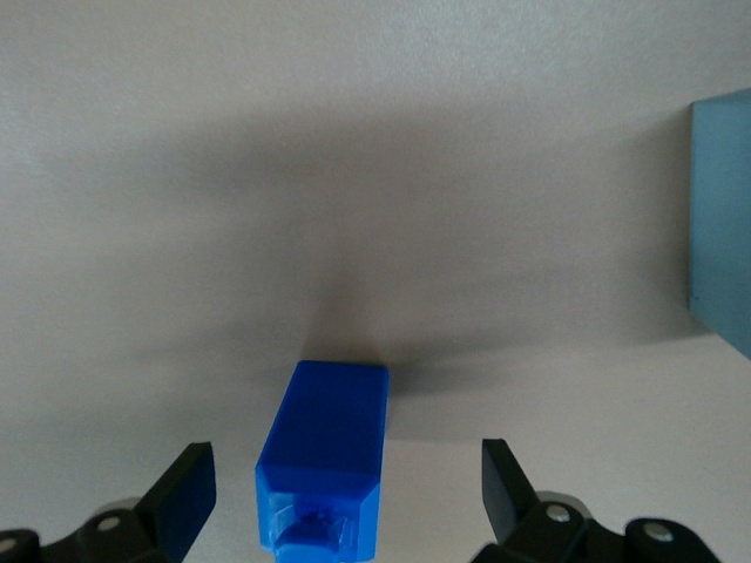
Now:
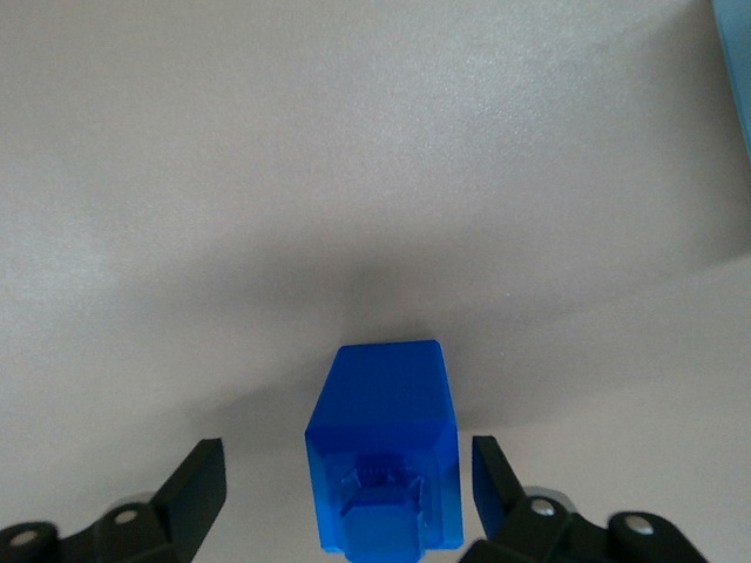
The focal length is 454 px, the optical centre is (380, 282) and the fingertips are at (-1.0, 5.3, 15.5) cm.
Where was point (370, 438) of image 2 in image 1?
[309, 482]
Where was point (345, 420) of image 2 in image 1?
[292, 461]
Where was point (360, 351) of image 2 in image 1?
[318, 369]
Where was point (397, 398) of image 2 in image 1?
[338, 440]
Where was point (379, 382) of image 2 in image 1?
[327, 417]
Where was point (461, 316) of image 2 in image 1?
[411, 353]
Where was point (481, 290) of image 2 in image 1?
[432, 331]
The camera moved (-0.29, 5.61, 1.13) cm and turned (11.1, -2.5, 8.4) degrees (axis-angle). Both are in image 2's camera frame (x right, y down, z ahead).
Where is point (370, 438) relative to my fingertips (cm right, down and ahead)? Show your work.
Same point in image 1: (309, 482)
Lens distortion: small
With the camera's turn undone = (309, 482) rotated by (-11.1, 2.5, -8.4) degrees = (362, 605)
Disparity in y = 605 - 438 = 167 px
Pixels from centre = 605 - 282 = 323 px
Depth = (focal length × move down - pixels from centre × move ahead) / disparity = (454 × 5.61 - 323 × 1.13) / 167 = (2546.94 - 364.99) / 167 = 2181.95 / 167 = 13.1 cm
Right of the camera = (x - centre x) × depth / focal length = (370 - 380) × 13.1 / 454 = -0.3 cm
Down from the camera = (y - centre y) × depth / focal length = (438 - 282) × 13.1 / 454 = 4.5 cm
Offset = (right, down, depth) - fingertips = (-0.3, 4.5, 13.1) - (-1.0, 5.3, 15.5) = (0.7, -0.8, -2.4) cm
Would the fingertips close on that exact spot? maybe
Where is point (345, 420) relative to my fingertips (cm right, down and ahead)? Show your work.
Same point in image 1: (292, 461)
Lens distortion: small
With the camera's turn undone = (292, 461) rotated by (-11.1, 2.5, -8.4) degrees = (341, 582)
Disparity in y = 582 - 420 = 162 px
Pixels from centre = 582 - 282 = 300 px
Depth = (focal length × move down - pixels from centre × move ahead) / disparity = (454 × 5.61 - 300 × 1.13) / 162 = (2546.94 - 339) / 162 = 2207.94 / 162 = 13.6 cm
Right of the camera = (x - centre x) × depth / focal length = (345 - 380) × 13.6 / 454 = -1.0 cm
Down from the camera = (y - centre y) × depth / focal length = (420 - 282) × 13.6 / 454 = 4.1 cm
Offset = (right, down, depth) - fingertips = (-1.0, 4.1, 13.6) - (-1.0, 5.3, 15.5) = (0.0, -1.2, -1.9) cm
Would the fingertips close on that exact spot? maybe
